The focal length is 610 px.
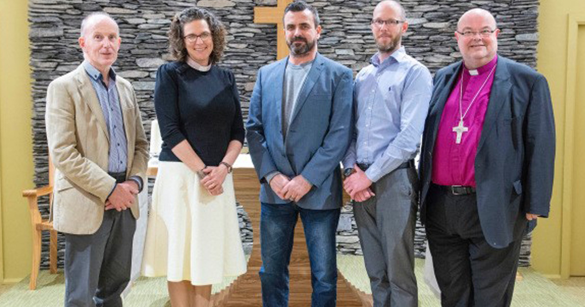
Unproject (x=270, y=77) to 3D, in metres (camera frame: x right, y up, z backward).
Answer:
(-0.10, 0.34, -2.74)

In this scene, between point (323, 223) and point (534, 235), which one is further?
point (534, 235)

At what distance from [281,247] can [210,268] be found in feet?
1.08

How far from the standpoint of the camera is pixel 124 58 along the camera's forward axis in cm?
484

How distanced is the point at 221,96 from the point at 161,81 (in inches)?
10.2

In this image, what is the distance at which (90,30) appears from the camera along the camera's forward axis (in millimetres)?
2503

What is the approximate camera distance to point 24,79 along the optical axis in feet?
15.4

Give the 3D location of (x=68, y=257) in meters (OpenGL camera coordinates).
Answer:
(-0.91, -0.42, -2.50)

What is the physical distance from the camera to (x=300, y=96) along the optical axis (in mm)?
2648

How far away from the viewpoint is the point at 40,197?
4731 millimetres

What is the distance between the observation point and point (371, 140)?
262cm

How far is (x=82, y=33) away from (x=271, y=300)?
4.66 feet

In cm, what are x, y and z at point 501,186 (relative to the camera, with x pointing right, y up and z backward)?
(80, -13, -238)

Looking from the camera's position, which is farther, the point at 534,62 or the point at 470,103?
the point at 534,62

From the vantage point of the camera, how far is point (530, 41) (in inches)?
188

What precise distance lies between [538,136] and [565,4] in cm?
283

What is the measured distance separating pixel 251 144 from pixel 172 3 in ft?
8.28

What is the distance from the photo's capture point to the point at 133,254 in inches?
154

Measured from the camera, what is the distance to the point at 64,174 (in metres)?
2.46

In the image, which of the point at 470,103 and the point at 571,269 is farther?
the point at 571,269

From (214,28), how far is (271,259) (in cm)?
104
